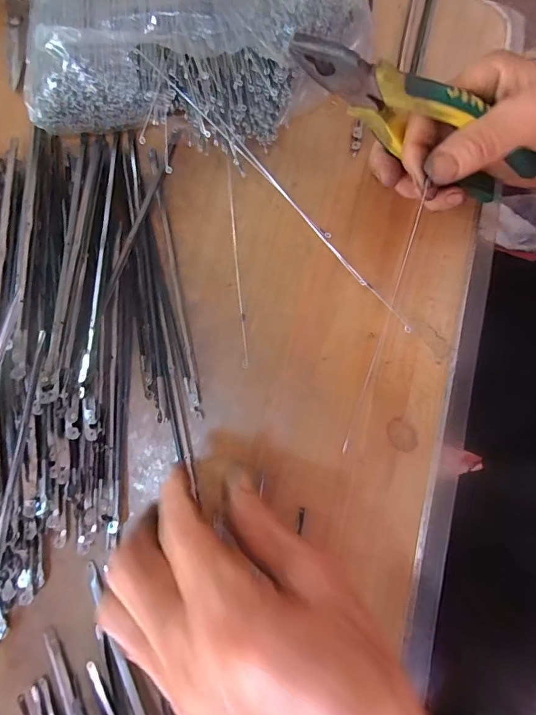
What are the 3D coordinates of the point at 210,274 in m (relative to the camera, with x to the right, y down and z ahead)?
(-0.039, -0.058, 0.276)

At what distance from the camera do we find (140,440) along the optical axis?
27.4 cm

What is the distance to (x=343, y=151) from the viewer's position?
0.282m

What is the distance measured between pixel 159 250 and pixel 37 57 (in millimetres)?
139

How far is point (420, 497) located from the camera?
278mm

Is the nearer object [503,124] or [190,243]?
[503,124]

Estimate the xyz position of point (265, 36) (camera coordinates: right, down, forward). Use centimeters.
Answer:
(-0.2, -20.3, 23.5)

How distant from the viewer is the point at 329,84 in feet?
0.683

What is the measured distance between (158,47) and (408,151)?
0.536 feet

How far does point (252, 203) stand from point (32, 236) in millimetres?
146

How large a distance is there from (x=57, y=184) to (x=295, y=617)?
0.282 metres

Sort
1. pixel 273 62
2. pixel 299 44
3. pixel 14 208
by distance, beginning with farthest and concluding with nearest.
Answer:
pixel 14 208 > pixel 273 62 > pixel 299 44

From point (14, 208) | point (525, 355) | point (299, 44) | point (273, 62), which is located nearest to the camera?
point (299, 44)

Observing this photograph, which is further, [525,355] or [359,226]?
[525,355]

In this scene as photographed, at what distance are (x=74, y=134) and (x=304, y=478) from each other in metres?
0.283

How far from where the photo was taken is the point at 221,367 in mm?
276

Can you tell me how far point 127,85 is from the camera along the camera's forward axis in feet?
0.774

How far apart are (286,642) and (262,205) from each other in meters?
0.234

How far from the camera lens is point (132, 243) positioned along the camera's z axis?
0.276 metres

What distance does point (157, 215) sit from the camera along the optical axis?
0.279 meters

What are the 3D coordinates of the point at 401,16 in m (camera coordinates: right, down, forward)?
(0.110, -0.283, 0.307)

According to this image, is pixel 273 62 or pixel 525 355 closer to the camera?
pixel 273 62

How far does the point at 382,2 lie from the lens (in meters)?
0.300
